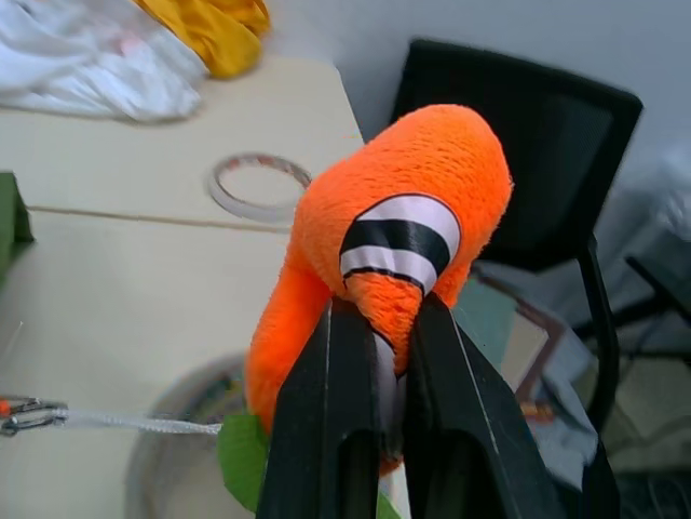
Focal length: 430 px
[request] Of the surface at (547, 345) and the orange plush toy at pixel (401, 237), which one is farther from the camera?
[reply] The surface at (547, 345).
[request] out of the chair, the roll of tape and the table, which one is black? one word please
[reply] chair
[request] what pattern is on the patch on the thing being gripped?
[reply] black and white stripes
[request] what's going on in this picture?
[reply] a black gripper is holding an orange plush toy over a pale table, with a chair behind it.
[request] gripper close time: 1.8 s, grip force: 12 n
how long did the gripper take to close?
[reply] 1.8 s
